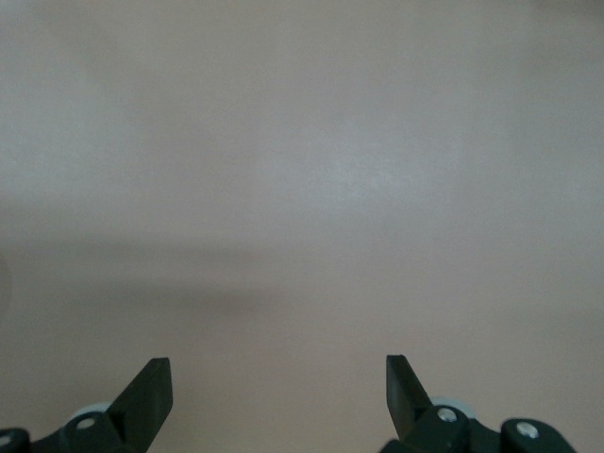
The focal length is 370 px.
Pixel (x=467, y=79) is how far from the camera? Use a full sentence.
Looking through the camera, pixel (x=467, y=79) is about 59.8 centimetres away.
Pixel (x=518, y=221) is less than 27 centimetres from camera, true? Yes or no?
No
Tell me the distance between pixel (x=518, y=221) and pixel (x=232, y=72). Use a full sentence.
Pixel (x=518, y=221) and pixel (x=232, y=72) sit about 53.7 centimetres from each other.
